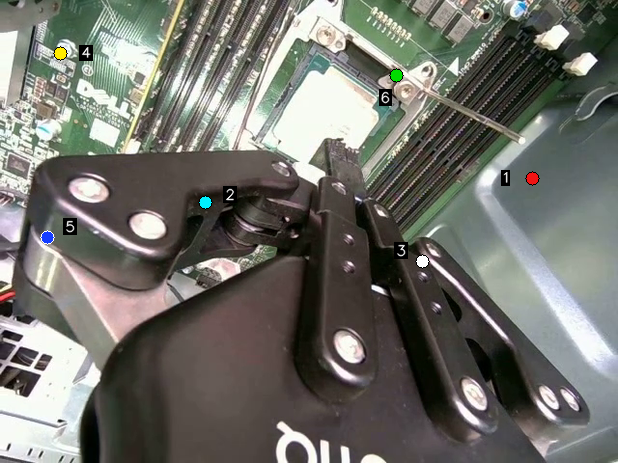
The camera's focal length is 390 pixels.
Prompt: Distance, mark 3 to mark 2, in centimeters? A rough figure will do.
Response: 6 cm

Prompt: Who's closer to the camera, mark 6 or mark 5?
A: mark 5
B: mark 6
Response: A

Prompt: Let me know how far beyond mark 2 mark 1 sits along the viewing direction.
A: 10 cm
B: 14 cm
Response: A

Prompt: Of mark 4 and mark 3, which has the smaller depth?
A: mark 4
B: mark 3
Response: B

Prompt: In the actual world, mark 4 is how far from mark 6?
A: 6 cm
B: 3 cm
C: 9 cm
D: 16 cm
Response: D

